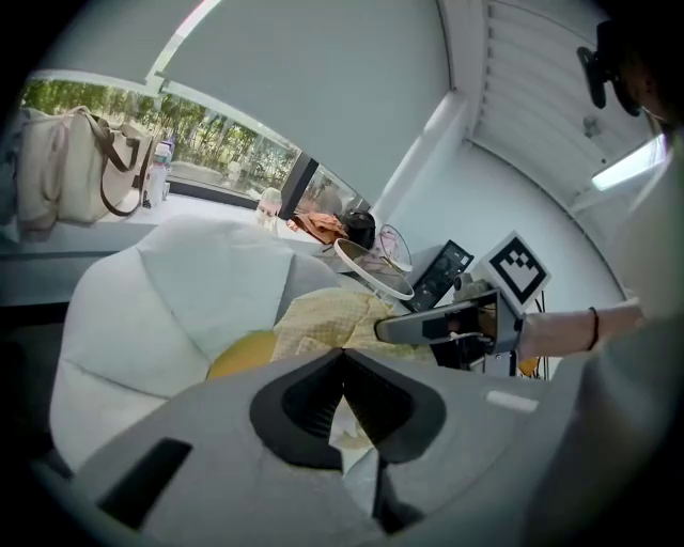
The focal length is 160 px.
[request] Any idea how far point column 473, row 215 is from point column 374, row 253, in feet? Round it.
[reply] 6 ft
[request] Tell me the distance from the viewpoint to point column 386, row 177. Give it in feet. Round it.
[reply] 5 ft
[request] Pick the nearer of point column 479, row 272 and point column 404, row 214.
[reply] point column 479, row 272
